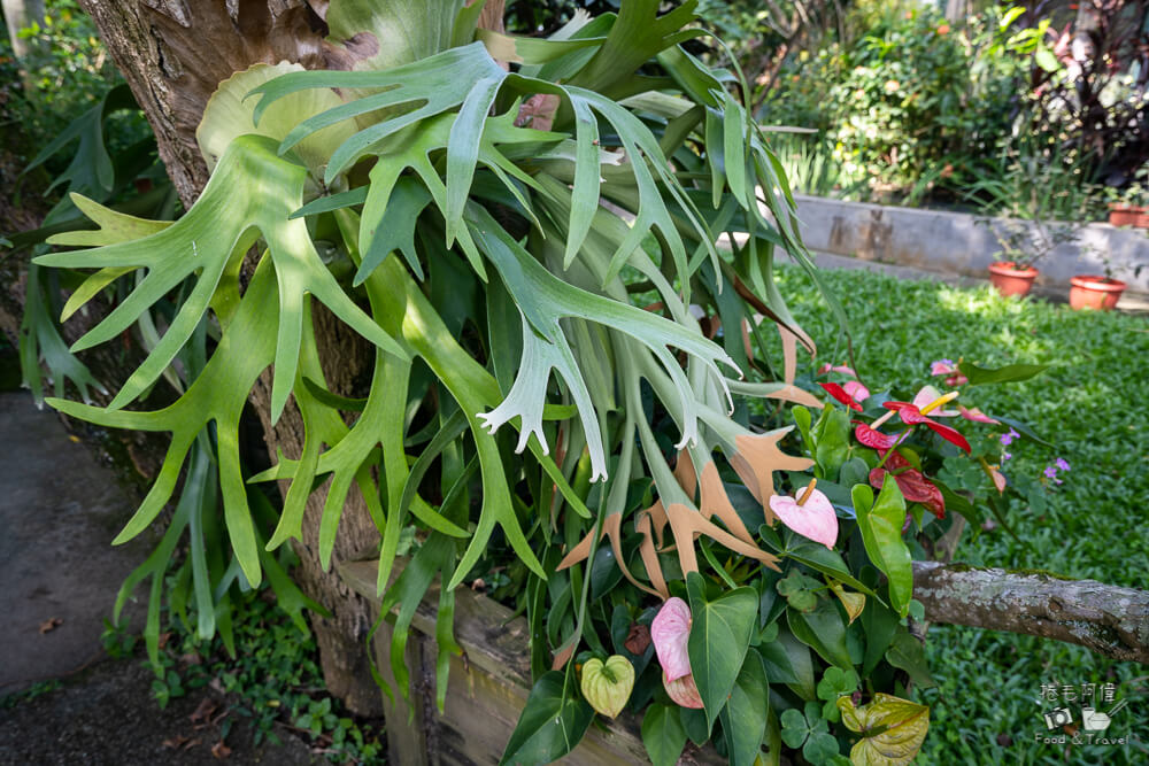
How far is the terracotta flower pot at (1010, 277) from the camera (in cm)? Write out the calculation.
Edges: (989, 274), (1038, 274)
Actual size ≈ 24.1 cm
Apparent size = 1038 - 989 = 49 px
Focal length ≈ 740 px
Depth = focal length · actual size / apparent size = 740 · 24.1 / 49 = 364.0 cm
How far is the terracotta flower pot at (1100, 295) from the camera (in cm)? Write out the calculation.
Edges: (1069, 290), (1124, 291)
Actual size ≈ 26.2 cm
Apparent size = √((1124 - 1069)² + (291 - 290)²) = 55 px
Depth = focal length · actual size / apparent size = 740 · 26.2 / 55 = 352.5 cm
